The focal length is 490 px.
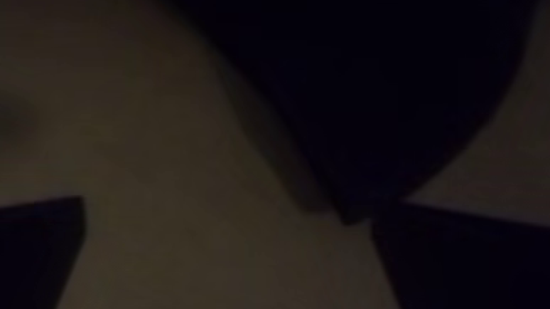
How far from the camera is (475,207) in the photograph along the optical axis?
0.240 m

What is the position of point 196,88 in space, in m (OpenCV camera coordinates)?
(-0.039, -0.033, 0.243)

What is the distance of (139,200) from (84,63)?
0.259ft

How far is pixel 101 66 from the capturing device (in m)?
0.243

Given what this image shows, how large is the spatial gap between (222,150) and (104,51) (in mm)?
82

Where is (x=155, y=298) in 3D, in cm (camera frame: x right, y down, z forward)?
(-5.7, 7.1, 22.9)

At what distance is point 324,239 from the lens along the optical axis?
0.236m

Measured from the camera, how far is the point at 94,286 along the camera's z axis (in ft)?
0.748

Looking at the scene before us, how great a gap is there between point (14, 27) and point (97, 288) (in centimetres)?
15.1

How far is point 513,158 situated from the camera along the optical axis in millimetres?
245

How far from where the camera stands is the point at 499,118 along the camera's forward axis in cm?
24.7

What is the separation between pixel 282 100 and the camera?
0.236 metres

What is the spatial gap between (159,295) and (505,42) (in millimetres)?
223

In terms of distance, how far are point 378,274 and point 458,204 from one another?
0.054 metres

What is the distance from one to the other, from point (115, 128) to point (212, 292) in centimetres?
9.5

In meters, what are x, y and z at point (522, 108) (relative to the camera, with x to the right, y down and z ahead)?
(0.138, -0.021, 0.249)

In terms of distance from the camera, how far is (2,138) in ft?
0.772

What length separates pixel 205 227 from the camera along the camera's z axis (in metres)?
0.234
